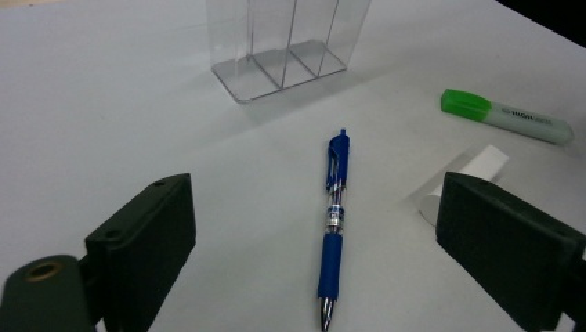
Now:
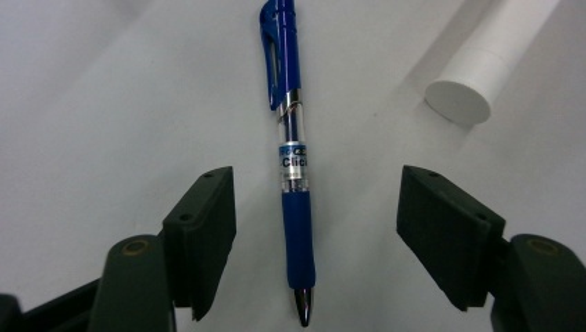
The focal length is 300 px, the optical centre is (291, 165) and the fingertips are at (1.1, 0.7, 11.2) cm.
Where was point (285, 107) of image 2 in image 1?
[337, 186]
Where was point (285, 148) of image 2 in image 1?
[332, 208]
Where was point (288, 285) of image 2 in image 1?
[315, 300]
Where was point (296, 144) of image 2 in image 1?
[339, 206]
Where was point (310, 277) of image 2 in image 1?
[335, 291]
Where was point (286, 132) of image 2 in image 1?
[334, 200]
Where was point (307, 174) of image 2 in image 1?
[342, 227]
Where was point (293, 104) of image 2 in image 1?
[341, 187]
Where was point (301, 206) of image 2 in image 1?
[337, 243]
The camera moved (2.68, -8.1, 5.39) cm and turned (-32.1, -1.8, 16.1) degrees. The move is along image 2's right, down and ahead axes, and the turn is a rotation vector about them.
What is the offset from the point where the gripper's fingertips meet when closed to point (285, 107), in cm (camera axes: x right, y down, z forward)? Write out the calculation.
In image 1: (337, 186)
Lens distortion: small
Corrected for the turn = (337, 186) rotated by (32.1, 1.8, -16.1) degrees = (332, -12)
Parallax in y = -12 − 107 = -119 px
Pixels from centre = -12 − 165 = -177 px
Depth = (focal length × move down − pixels from centre × move ahead) ÷ parallax = (300 × (-8.1) − (-177) × 5.39) ÷ (-119) = (-2430 − (-954.03)) ÷ (-119) = -1475.97 ÷ (-119) = 12.4 cm
Right of the camera = (x − centre x) × depth ÷ focal length = (285 − 291) × 12.4 ÷ 300 = -0.2 cm
Down from the camera = (y − centre y) × depth ÷ focal length = (107 − 165) × 12.4 ÷ 300 = -2.4 cm
Offset = (right, down, depth) − fingertips = (-0.2, -2.4, 12.4) − (1.1, 0.7, 11.2) = (-1.3, -3.1, 1.2) cm
If I closed now, would that point be between the fingertips? no
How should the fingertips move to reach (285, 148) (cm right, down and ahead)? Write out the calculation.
In image 1: (332, 208)
Lens distortion: small
Corrected for the turn = (332, 208) rotated by (32.1, 1.8, -16.1) degrees = (332, 17)
Parallax in y = 17 − 148 = -131 px
Pixels from centre = 17 − 165 = -148 px
Depth = (focal length × move down − pixels from centre × move ahead) ÷ parallax = (300 × (-8.1) − (-148) × 5.39) ÷ (-131) = (-2430 − (-797.72)) ÷ (-131) = -1632.28 ÷ (-131) = 12.5 cm
Right of the camera = (x − centre x) × depth ÷ focal length = (285 − 291) × 12.5 ÷ 300 = -0.2 cm
Down from the camera = (y − centre y) × depth ÷ focal length = (148 − 165) × 12.5 ÷ 300 = -0.7 cm
Offset = (right, down, depth) − fingertips = (-0.2, -0.7, 12.5) − (1.1, 0.7, 11.2) = (-1.3, -1.4, 1.3) cm
If I closed now, would that point be between the fingertips? no
